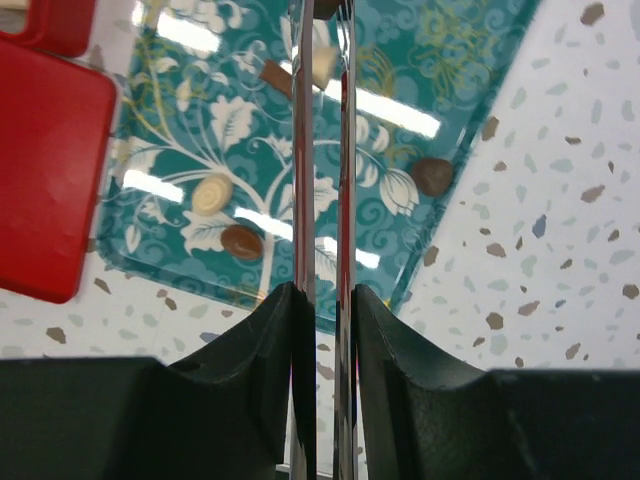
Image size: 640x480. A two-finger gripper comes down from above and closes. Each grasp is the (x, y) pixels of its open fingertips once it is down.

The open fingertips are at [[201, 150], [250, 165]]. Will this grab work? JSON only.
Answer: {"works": false, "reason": "misses"}

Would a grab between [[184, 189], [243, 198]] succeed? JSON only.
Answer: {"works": true}

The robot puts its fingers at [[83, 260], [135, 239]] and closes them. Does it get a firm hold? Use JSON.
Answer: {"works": true}

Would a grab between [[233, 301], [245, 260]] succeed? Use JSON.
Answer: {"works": false, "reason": "off_balance"}

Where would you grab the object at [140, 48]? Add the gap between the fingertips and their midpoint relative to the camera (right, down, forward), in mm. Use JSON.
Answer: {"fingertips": [[88, 254], [128, 235]], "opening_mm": 39, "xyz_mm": [-186, -1, 332]}

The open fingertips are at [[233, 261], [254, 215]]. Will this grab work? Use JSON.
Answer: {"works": true}

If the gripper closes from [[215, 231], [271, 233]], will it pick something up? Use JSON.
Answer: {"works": true}

